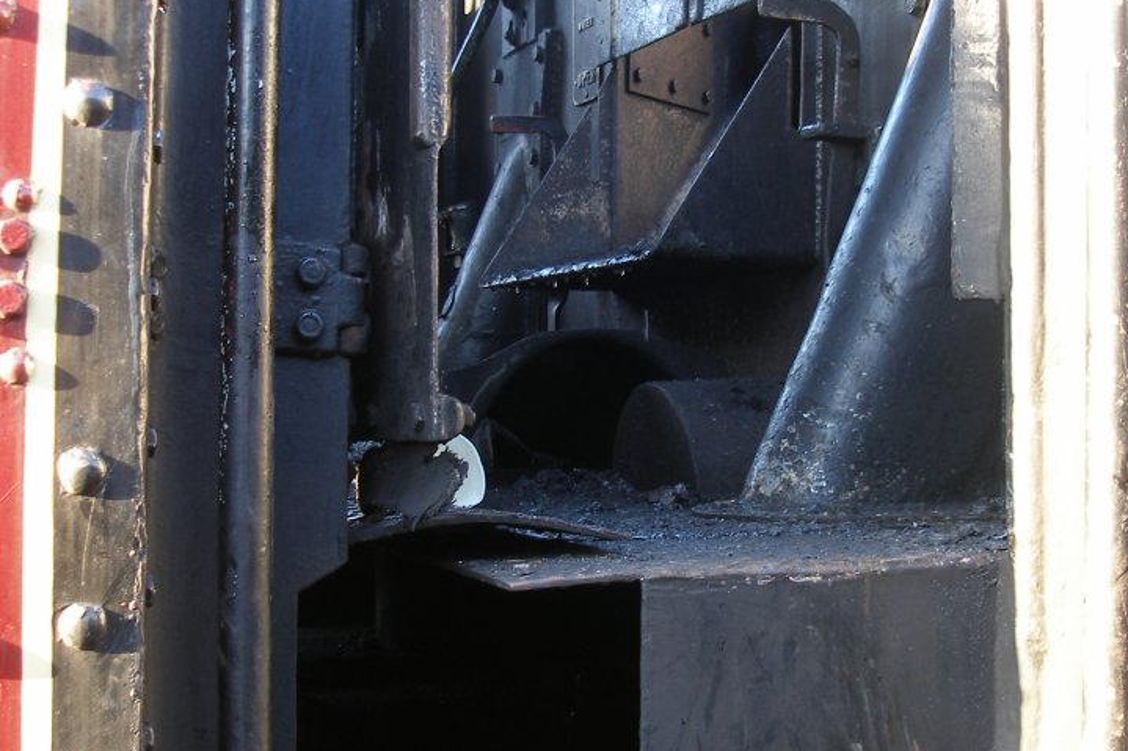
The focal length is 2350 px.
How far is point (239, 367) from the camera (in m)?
1.711
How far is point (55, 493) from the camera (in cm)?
158.1
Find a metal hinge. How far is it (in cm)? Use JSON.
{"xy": [320, 297], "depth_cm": 181.9}
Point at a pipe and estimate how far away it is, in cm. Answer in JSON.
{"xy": [891, 330], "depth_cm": 237.8}
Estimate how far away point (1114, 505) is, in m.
1.897
